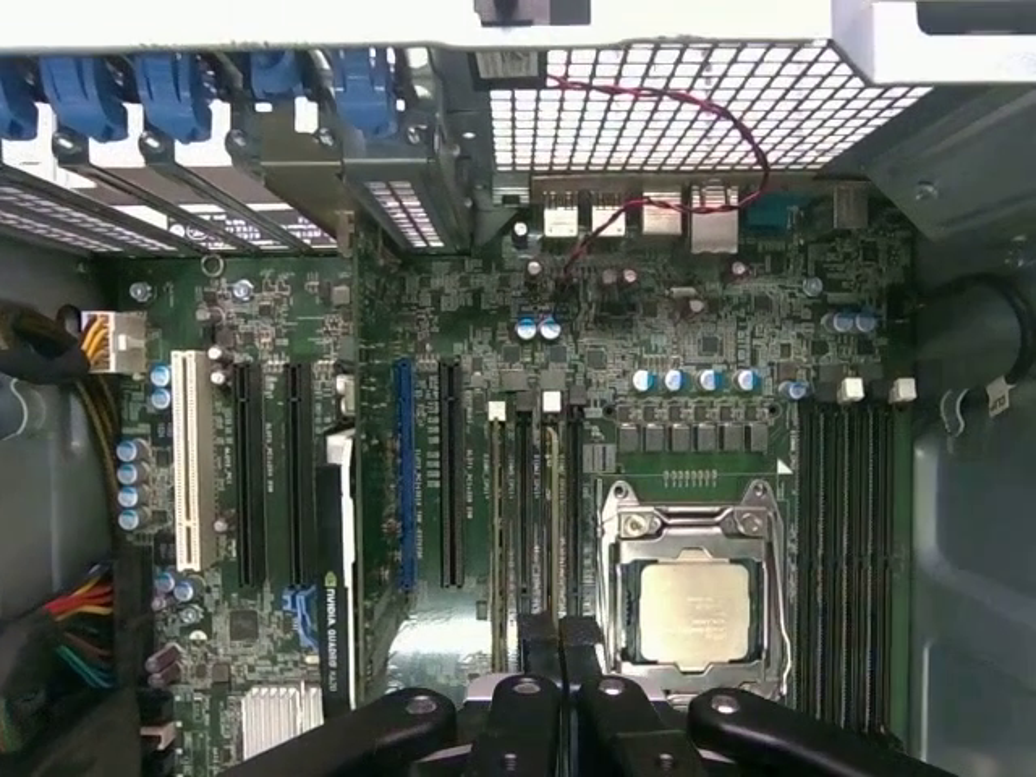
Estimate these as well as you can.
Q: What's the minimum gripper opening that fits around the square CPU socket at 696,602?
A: 4.4 cm
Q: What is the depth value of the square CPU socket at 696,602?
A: 25.3 cm
